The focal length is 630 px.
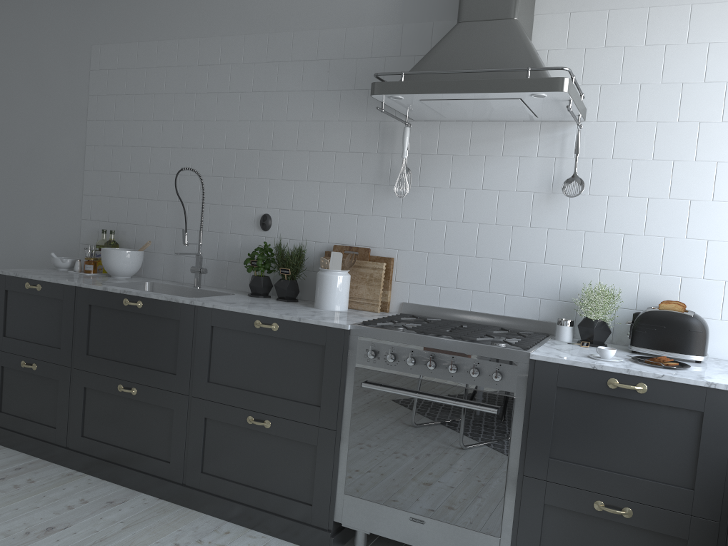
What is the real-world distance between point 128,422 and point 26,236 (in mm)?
1995

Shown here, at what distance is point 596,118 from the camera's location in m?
2.89

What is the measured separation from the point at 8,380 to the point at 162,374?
3.96ft

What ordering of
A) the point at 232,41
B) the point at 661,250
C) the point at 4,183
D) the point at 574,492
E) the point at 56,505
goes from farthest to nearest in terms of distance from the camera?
the point at 4,183, the point at 232,41, the point at 56,505, the point at 661,250, the point at 574,492

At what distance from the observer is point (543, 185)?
118 inches

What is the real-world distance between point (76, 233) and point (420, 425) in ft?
9.61

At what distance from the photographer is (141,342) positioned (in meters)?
3.29

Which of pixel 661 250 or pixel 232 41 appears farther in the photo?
pixel 232 41

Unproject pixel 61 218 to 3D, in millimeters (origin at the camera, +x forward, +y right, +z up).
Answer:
(4399, -2103, 382)

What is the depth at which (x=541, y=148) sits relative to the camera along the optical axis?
2.99 m

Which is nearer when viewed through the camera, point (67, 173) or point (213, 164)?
point (213, 164)

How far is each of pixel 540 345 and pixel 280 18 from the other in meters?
2.34

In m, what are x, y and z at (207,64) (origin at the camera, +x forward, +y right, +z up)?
(3.83, -0.95, 1.26)

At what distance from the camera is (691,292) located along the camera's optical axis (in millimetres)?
2735

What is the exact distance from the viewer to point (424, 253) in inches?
128

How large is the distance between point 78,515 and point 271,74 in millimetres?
2507

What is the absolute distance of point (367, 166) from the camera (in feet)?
11.1

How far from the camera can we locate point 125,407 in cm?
335

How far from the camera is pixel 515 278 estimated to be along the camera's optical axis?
306cm

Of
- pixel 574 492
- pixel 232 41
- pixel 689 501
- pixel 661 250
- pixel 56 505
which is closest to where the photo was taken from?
pixel 689 501

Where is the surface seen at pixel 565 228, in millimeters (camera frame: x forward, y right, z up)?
(2954, 940, 207)

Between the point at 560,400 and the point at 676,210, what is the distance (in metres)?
1.04

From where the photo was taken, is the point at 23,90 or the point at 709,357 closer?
the point at 709,357
